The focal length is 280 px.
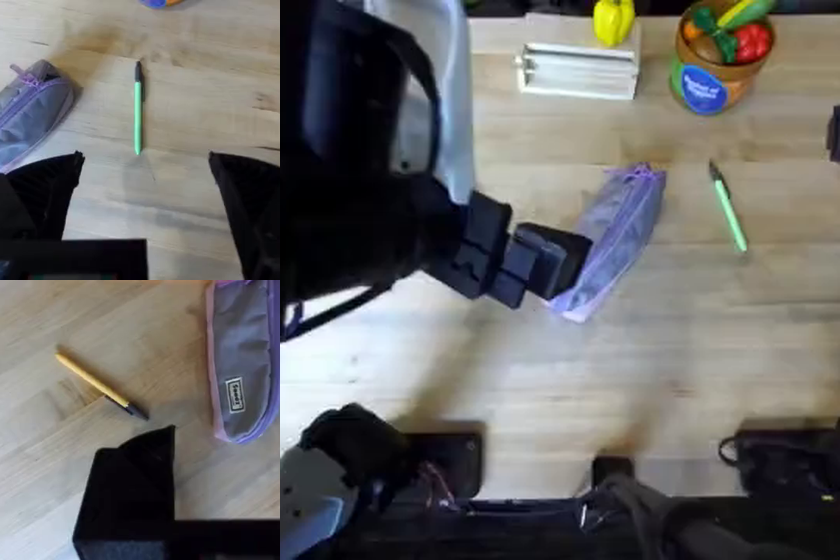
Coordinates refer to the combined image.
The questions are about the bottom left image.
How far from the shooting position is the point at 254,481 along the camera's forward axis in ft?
1.221

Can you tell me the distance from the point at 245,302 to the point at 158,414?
17.2 centimetres

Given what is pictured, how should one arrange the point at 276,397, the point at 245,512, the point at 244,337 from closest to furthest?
the point at 276,397 → the point at 244,337 → the point at 245,512

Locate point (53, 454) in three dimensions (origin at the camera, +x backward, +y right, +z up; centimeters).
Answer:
(-38.4, -11.0, -4.5)

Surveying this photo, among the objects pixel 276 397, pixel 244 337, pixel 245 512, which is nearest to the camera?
pixel 276 397

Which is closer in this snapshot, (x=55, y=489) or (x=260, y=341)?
(x=260, y=341)

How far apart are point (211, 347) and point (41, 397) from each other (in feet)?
0.755

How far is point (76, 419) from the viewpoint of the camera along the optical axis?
1.264 ft

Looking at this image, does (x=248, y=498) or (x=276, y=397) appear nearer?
(x=276, y=397)

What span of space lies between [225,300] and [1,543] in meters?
0.409

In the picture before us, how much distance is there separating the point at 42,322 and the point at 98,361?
0.293ft

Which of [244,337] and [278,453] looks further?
[278,453]

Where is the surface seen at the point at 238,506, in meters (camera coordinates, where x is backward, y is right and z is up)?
(-0.371, 0.135, -0.118)

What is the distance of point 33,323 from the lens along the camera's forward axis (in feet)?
1.299

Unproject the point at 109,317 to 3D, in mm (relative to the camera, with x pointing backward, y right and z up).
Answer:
(-392, -40, 138)

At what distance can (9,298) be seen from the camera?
1.312 feet

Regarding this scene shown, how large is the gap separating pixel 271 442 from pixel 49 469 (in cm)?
30.0

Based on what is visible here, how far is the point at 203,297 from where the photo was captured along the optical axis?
38.9 centimetres

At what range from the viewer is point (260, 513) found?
0.370 metres

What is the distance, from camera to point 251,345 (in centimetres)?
30.8

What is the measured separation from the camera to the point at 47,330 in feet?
1.294

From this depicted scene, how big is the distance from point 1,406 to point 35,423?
47 mm

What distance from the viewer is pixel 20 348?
0.394 m
